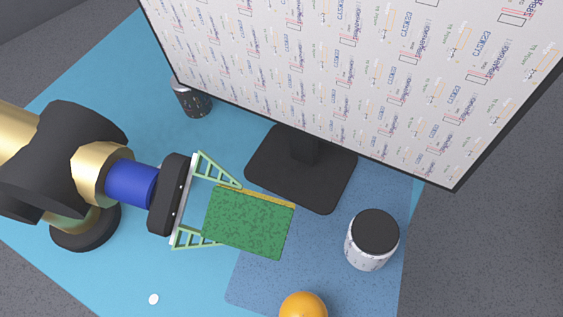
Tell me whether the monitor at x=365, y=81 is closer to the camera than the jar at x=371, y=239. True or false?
True
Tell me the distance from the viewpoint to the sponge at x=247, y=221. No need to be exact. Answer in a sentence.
The z-distance from the camera to the sponge at x=247, y=221 is 0.38m.
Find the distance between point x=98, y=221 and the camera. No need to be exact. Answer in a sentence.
Relative to the camera, point x=98, y=221 sits at a depth of 0.68m.
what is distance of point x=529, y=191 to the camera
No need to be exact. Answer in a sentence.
The camera depth at point x=529, y=191 is 1.53m.
